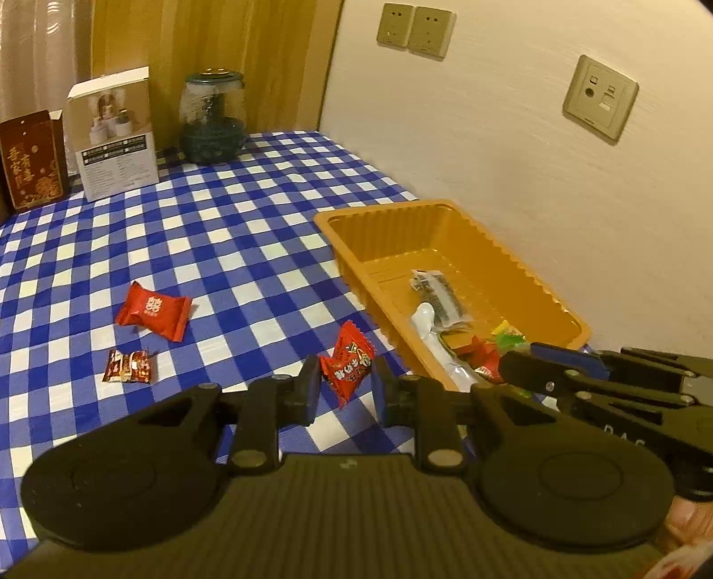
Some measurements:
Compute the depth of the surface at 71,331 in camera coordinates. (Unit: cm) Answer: 24.7 cm
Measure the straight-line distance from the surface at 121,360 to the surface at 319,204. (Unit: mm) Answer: 351 mm
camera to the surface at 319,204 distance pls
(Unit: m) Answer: 0.489 m
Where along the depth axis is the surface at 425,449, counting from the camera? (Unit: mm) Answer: 65 mm
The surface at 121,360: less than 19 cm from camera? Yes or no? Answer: No
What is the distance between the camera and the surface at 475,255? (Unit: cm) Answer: 41.2 cm
